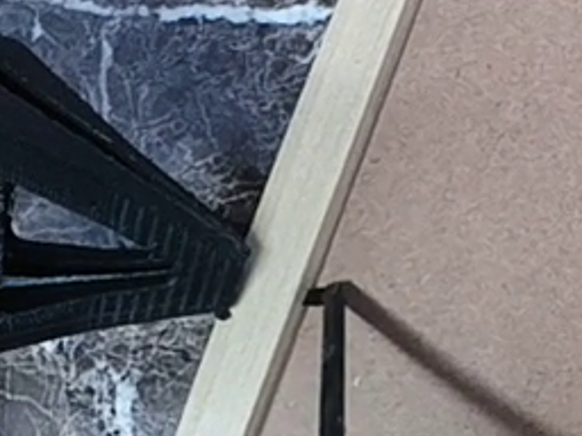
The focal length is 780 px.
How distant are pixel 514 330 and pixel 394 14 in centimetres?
7.9

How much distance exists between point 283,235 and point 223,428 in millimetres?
46

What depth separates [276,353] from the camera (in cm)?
17.2

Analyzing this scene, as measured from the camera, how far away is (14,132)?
0.142 metres

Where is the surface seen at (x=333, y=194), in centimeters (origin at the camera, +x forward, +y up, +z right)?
(17.4, 0.5, 0.9)

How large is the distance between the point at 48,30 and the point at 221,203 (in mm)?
115

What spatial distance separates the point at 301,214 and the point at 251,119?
0.053 metres

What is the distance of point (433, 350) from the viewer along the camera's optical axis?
156 millimetres

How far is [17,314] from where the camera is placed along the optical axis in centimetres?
15.9

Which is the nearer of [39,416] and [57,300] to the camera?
[57,300]

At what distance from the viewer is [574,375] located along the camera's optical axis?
0.140 metres

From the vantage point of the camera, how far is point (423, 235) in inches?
6.43

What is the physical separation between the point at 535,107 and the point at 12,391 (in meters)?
0.185

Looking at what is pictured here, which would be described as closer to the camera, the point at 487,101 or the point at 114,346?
the point at 487,101

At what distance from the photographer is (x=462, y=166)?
0.534ft

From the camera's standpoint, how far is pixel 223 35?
0.233 m

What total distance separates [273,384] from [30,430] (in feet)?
0.349

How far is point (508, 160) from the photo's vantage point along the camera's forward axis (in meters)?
0.158

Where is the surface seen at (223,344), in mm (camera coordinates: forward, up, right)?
(179, -29, -16)

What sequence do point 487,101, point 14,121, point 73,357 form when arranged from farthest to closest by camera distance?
point 73,357
point 487,101
point 14,121

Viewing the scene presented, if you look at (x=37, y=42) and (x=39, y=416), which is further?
(x=37, y=42)

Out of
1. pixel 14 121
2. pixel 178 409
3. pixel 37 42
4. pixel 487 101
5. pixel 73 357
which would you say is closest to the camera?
pixel 14 121

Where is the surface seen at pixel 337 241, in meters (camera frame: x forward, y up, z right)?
(0.173, -0.005, 0.010)
